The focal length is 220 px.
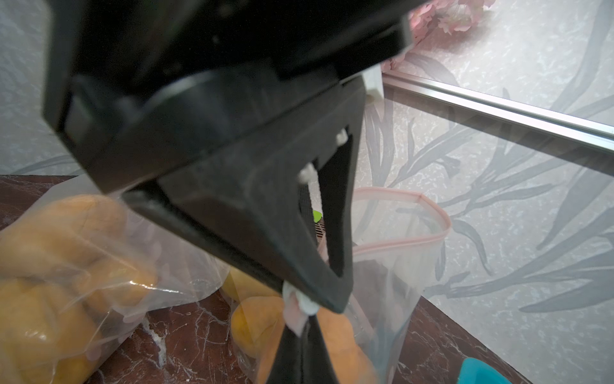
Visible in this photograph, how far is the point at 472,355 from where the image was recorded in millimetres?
387

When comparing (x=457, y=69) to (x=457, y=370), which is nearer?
(x=457, y=370)

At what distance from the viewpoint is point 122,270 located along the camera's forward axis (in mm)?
153

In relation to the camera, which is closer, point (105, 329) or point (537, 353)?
point (105, 329)

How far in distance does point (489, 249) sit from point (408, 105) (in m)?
0.34

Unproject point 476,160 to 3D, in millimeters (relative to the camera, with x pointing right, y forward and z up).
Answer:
(367, 448, 65)

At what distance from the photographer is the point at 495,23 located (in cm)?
41.6

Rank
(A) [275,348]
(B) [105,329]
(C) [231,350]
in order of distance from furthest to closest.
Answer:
1. (C) [231,350]
2. (A) [275,348]
3. (B) [105,329]

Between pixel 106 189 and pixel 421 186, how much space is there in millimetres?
570

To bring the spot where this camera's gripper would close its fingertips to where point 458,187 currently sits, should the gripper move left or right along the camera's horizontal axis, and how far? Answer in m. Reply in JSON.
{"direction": "right", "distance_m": 0.345}

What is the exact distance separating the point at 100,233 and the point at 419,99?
60.4 centimetres

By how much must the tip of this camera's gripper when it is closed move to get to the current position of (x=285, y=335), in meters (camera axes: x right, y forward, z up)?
(-0.006, -0.020, 0.004)

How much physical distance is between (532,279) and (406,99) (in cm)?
42.3

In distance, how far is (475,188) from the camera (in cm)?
45.1

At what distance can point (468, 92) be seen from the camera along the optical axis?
1.379ft

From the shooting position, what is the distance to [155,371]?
20.7 centimetres

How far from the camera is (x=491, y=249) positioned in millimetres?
438

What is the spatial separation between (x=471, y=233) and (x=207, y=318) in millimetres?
521

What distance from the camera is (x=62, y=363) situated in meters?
0.15

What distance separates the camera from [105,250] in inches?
6.50

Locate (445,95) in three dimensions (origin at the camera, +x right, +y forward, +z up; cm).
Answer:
(30.1, 44.6, 19.0)

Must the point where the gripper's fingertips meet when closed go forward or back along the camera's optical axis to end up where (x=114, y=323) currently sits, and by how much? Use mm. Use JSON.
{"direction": "forward", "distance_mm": 72}

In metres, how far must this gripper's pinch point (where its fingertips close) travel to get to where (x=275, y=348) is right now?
0.14

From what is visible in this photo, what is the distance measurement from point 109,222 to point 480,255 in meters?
0.61

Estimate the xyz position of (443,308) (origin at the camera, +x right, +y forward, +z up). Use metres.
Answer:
(0.326, 0.488, -0.241)

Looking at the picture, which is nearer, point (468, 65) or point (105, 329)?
point (105, 329)

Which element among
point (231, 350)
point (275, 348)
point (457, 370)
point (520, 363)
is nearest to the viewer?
point (275, 348)
